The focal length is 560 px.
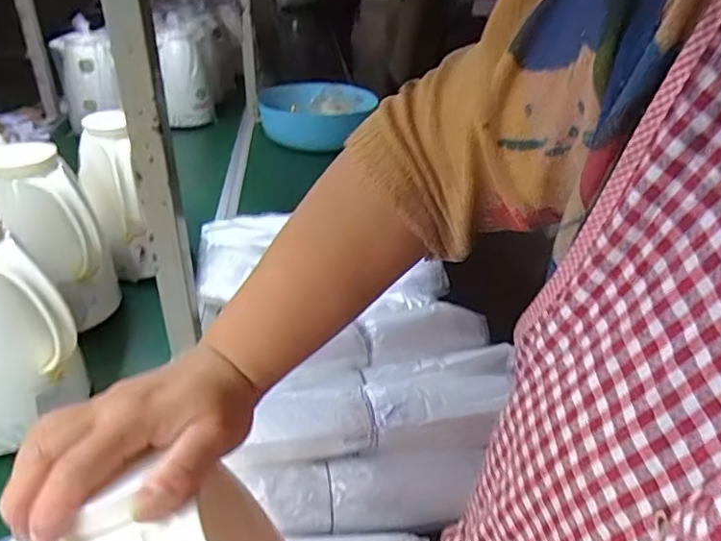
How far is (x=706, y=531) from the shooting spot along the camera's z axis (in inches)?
5.83

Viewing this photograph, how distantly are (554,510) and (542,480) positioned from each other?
0.013 metres

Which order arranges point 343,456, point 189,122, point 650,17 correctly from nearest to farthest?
point 650,17 → point 343,456 → point 189,122

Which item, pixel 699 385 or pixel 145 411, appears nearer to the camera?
pixel 699 385

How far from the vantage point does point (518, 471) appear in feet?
0.880

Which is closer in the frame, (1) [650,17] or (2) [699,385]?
(2) [699,385]

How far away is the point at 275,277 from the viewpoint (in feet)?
1.167

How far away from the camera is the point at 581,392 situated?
231mm

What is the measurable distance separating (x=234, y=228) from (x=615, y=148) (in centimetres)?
90.5

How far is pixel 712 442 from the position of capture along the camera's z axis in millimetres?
182

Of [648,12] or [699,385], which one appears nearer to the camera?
[699,385]

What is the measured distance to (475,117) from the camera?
0.977ft

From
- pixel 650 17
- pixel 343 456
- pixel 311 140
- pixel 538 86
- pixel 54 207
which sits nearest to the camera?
pixel 650 17

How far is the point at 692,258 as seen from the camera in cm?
19.7

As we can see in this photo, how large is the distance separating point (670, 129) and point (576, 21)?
0.081 metres

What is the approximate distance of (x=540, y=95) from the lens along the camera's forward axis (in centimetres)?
27.3

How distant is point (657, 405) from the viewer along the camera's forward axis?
0.200 m

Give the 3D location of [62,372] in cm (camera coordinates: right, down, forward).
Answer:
(-32.7, 11.2, 61.8)

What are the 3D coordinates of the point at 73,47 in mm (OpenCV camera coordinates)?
(-768, -597, 1513)

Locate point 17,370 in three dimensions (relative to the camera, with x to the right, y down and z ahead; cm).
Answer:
(-36.6, 10.7, 60.1)

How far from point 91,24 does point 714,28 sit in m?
1.715

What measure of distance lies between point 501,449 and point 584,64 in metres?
0.194

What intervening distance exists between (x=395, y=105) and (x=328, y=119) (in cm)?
120.9
